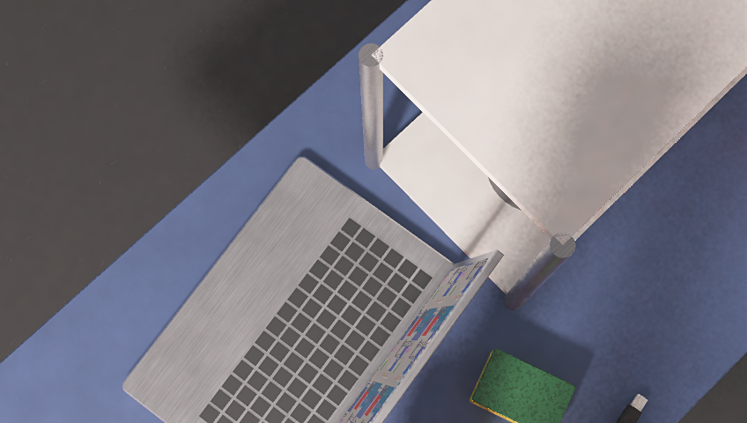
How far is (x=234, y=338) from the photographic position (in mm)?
1159

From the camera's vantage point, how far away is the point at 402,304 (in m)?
1.16

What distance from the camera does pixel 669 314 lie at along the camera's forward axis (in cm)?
117.3

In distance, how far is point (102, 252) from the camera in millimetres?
1837

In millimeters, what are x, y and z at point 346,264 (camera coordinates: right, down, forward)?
(-29, 57, 1174)

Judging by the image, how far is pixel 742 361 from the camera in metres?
1.79

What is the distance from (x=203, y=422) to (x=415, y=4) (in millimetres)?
521

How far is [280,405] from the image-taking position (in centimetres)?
114.3

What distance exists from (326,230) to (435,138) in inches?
6.19

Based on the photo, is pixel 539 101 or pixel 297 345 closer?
pixel 539 101

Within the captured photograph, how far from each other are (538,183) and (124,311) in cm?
52.4

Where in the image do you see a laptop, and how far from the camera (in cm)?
(307,315), 116.4 cm

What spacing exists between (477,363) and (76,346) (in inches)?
16.88

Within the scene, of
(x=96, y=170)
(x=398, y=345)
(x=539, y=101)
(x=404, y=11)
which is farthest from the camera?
(x=96, y=170)

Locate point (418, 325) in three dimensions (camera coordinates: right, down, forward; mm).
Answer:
(45, 114, 1096)

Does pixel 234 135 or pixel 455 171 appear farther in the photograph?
pixel 234 135

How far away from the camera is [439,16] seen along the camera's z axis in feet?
2.93

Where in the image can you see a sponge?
(521, 390)

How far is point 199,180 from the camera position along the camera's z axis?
186.2 cm
